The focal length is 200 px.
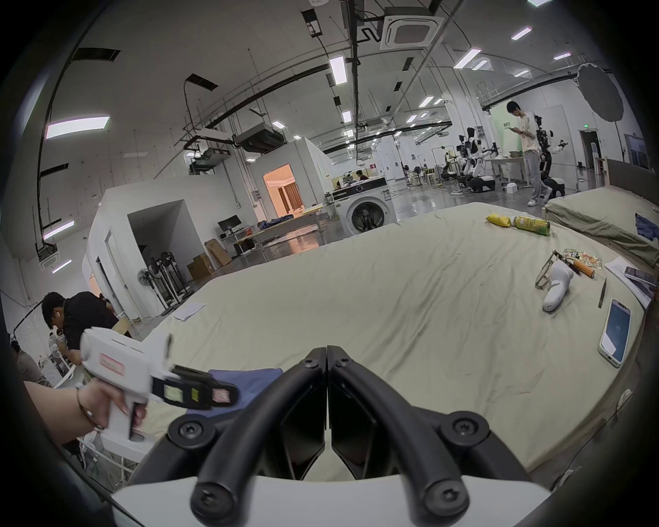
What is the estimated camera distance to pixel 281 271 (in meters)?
0.96

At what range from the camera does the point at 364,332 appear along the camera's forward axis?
39.7cm

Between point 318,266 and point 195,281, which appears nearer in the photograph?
point 318,266

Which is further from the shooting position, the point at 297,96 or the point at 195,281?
the point at 297,96

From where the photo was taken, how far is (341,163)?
24.900ft

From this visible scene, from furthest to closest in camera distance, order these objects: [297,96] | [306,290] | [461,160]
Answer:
[297,96] → [461,160] → [306,290]

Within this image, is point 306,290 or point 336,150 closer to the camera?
point 306,290

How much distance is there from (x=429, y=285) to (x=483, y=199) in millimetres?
3986

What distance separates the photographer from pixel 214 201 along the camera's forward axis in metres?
5.54

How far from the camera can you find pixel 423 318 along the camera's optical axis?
0.37 metres

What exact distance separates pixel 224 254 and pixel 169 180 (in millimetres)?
2823

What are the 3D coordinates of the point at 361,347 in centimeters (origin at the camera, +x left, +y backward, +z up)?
(-6.3, -36.0, -16.4)

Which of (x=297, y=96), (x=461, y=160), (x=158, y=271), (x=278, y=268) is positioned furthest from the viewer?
(x=297, y=96)

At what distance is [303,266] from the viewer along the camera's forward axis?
927 mm

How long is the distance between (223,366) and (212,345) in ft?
0.48

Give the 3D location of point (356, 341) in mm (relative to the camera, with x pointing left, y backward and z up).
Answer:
(-55, -381, -159)

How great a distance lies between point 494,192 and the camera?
3214 millimetres

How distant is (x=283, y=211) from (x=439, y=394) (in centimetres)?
763.2

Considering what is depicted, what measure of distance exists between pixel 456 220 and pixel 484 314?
64.5cm

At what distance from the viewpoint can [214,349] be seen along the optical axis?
1.612 feet

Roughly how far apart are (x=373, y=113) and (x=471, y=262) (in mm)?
9275

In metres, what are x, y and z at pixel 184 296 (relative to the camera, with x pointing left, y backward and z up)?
(3.280, -3.585, -0.738)

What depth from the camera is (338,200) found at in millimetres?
1977
